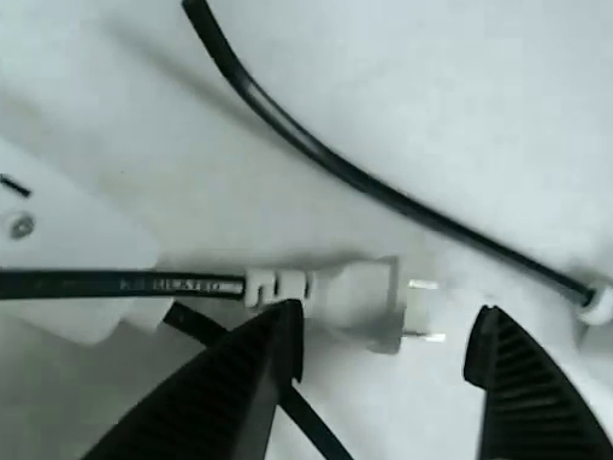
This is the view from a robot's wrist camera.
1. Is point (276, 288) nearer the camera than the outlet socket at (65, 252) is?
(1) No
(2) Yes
1
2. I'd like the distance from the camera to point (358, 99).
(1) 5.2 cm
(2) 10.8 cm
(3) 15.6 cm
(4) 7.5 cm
3
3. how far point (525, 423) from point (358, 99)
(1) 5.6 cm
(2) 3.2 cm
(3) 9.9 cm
3
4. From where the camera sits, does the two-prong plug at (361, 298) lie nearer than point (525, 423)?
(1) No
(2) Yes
1
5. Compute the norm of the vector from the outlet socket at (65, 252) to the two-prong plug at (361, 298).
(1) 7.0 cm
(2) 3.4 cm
1
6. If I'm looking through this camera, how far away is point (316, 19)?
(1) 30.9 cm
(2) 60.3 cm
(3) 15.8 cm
3
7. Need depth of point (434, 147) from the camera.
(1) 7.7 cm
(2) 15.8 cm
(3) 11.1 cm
2
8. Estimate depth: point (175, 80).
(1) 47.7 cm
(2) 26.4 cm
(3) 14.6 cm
3
